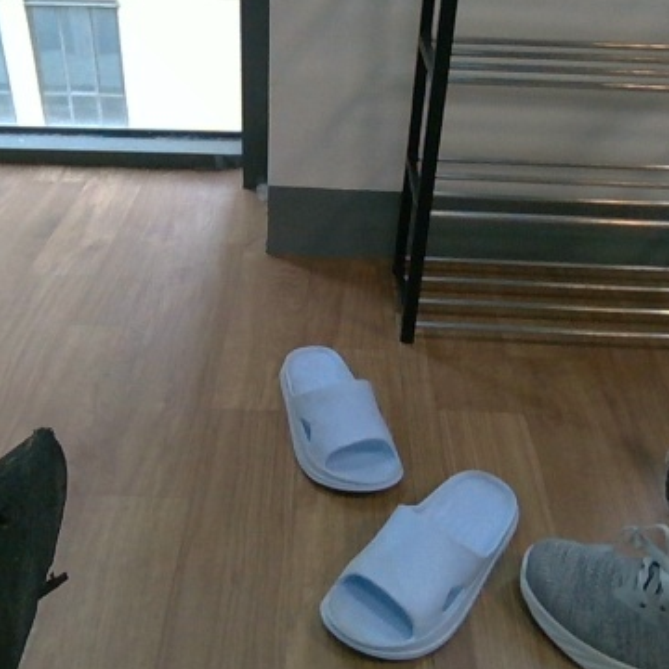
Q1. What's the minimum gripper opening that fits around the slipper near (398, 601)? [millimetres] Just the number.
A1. 92

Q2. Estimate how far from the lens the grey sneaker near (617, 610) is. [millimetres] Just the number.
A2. 581

